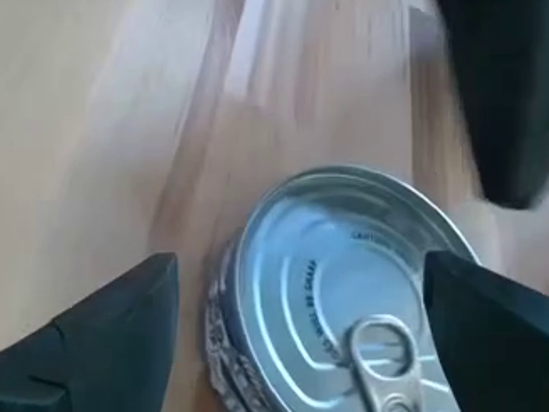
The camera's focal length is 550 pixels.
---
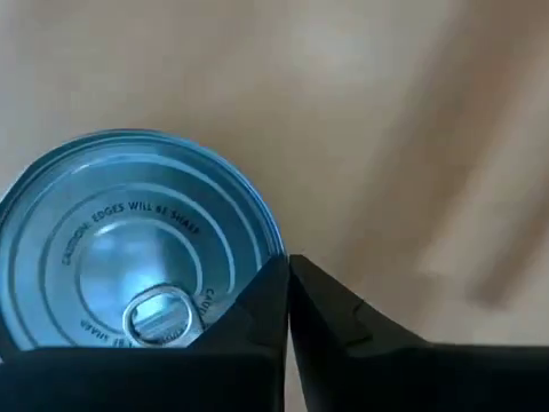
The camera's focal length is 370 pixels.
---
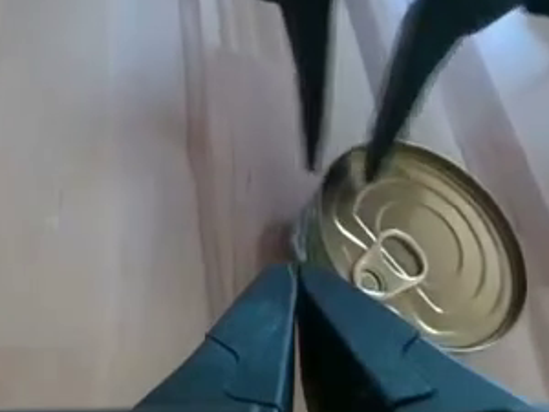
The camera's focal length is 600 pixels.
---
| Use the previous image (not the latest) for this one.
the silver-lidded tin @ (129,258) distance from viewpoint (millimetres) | 121 |
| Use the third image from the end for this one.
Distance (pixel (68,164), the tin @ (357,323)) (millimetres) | 98 |
